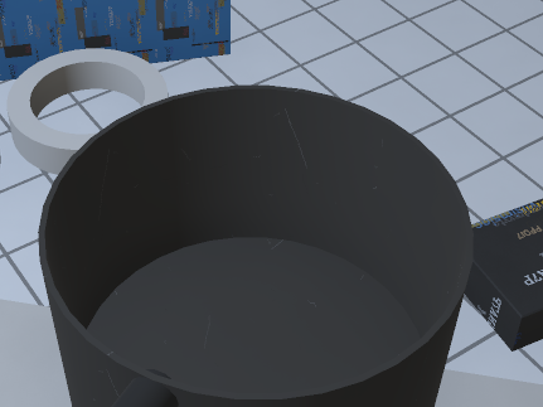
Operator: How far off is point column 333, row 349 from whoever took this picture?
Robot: 59 centimetres
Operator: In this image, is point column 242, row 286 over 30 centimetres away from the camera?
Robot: Yes
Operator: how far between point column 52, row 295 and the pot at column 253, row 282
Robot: 18 centimetres
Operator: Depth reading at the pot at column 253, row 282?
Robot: 62 centimetres
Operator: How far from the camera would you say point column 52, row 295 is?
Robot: 46 centimetres
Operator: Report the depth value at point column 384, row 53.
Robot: 78 centimetres
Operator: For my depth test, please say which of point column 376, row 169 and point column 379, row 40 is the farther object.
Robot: Point column 379, row 40
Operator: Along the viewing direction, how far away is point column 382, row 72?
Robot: 77 centimetres
